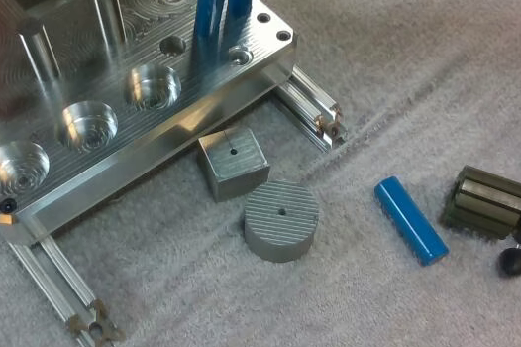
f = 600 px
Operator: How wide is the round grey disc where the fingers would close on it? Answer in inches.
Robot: 1.9 inches
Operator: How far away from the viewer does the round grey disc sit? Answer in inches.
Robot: 15.6 inches
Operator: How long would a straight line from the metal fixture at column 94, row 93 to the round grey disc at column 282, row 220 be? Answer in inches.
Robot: 6.0 inches
